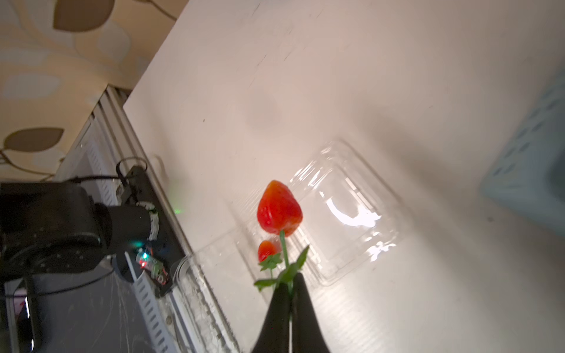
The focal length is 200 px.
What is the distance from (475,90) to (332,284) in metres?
0.22

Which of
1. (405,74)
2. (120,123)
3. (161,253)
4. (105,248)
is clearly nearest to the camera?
(405,74)

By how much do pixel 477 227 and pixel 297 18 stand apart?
0.951 ft

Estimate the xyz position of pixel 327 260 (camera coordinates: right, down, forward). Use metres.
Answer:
(0.047, 0.084, 0.209)

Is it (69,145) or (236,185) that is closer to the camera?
(236,185)

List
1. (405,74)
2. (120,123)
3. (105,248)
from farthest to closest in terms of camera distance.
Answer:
(120,123), (105,248), (405,74)

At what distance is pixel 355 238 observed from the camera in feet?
0.66

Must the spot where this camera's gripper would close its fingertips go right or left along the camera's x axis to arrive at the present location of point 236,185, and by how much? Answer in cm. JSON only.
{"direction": "left", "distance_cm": 6.3}

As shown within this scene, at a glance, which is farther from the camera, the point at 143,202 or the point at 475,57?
the point at 143,202

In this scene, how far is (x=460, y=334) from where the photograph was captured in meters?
0.16

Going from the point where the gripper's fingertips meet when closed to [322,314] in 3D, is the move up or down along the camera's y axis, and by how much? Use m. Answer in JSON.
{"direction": "down", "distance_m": 0.085}

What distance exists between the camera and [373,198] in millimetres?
200

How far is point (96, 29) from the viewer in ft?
1.24

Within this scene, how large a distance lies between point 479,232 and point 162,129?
0.43 meters

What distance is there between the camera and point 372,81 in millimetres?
214

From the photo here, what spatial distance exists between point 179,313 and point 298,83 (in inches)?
13.24

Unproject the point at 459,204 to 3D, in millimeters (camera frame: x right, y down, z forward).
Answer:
(154, 24, 172)

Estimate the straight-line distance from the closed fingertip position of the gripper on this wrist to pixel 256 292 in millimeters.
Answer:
167

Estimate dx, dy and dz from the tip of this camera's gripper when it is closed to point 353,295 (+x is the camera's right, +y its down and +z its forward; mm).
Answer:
(70, 60, 101)

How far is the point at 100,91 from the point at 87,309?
1.389 ft

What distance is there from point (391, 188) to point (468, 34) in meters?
0.15

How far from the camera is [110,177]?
0.36m

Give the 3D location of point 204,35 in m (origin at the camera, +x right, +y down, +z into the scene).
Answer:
(-0.131, -0.219, 0.331)

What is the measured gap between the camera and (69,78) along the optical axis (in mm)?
406

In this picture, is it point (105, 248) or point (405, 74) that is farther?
point (105, 248)

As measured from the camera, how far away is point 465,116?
0.18 metres

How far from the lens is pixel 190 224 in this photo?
292mm
